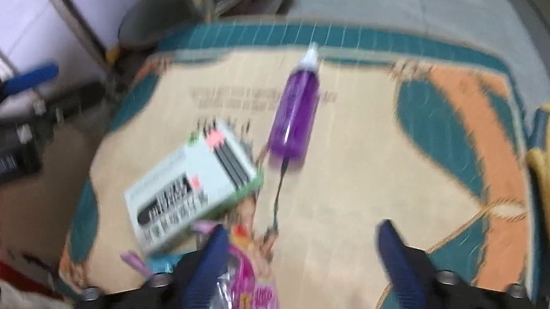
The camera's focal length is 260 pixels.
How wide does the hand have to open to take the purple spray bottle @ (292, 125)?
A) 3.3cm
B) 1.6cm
A) 3.3cm
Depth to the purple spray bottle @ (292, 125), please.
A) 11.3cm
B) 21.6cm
B) 21.6cm
